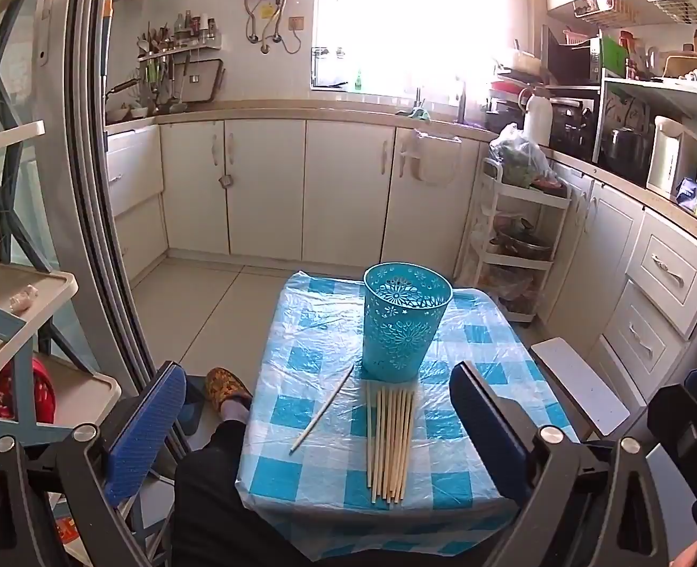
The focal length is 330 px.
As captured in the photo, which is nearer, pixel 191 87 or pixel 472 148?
pixel 472 148

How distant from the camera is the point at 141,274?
136.3 cm

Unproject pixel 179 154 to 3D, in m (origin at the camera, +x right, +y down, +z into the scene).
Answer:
(-0.768, -0.596, 1.285)

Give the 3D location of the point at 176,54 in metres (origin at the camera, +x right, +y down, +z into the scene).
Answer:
(-0.962, -1.334, 1.362)

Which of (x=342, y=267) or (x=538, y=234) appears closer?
(x=538, y=234)

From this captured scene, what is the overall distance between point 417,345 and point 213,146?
1.270 metres

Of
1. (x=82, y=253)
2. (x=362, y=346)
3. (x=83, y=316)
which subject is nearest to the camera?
(x=82, y=253)

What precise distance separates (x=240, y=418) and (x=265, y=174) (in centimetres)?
101.0

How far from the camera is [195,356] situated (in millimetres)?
1057

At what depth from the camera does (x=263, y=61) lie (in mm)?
1495

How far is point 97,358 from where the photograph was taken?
15.98 inches

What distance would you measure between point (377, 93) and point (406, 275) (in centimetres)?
152.3

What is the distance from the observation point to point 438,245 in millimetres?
1461

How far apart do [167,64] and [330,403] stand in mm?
1957

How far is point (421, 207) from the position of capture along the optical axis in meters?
1.375

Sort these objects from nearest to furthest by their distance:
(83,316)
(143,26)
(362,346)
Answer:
(83,316) < (362,346) < (143,26)

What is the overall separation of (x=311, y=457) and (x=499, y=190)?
3.513 feet

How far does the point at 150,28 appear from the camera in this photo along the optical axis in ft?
4.093

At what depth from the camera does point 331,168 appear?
1.321 metres

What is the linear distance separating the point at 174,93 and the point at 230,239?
0.965 metres

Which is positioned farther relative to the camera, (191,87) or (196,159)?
(191,87)

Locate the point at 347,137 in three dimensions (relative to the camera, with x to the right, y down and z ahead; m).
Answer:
(0.007, -0.594, 1.248)

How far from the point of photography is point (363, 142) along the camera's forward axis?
1256mm
